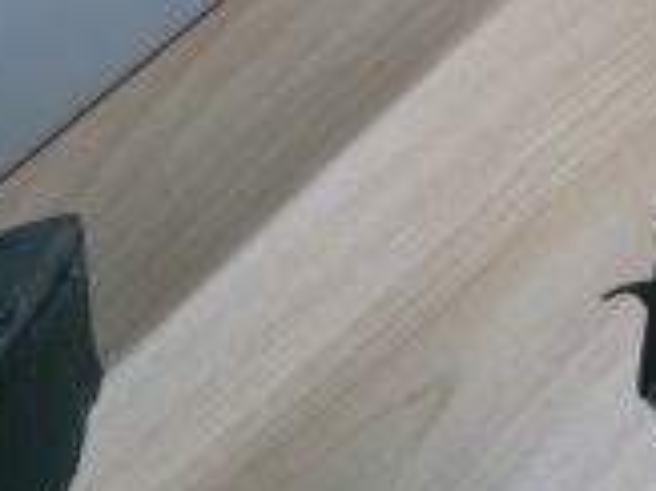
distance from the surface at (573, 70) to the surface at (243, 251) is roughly 8.9 centimetres
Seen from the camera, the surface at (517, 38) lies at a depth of 20.9 centimetres.
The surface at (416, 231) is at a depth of 18.6 centimetres.
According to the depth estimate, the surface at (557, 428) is 17.3 centimetres from the camera.
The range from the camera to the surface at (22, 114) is 16.4 centimetres.
